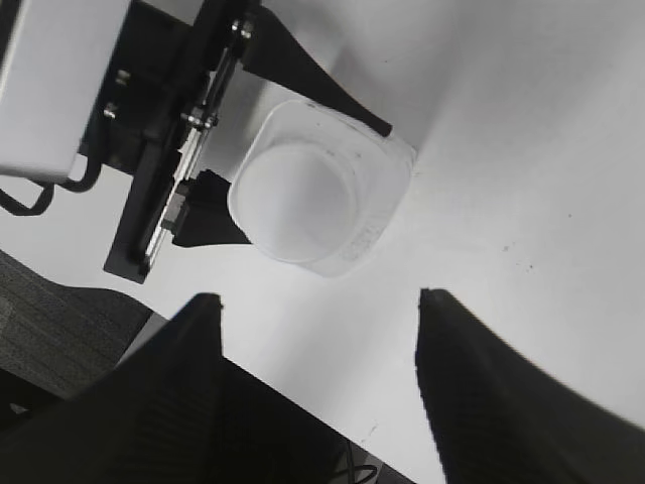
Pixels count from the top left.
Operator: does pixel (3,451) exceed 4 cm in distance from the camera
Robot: Yes
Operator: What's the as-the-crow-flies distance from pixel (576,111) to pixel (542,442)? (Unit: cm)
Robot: 21.7 cm
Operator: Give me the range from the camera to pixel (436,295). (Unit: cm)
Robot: 11.4 cm
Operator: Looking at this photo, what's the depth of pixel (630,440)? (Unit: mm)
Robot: 64 mm
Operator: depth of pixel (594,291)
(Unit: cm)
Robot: 26.0 cm
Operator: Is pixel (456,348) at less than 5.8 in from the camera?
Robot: Yes
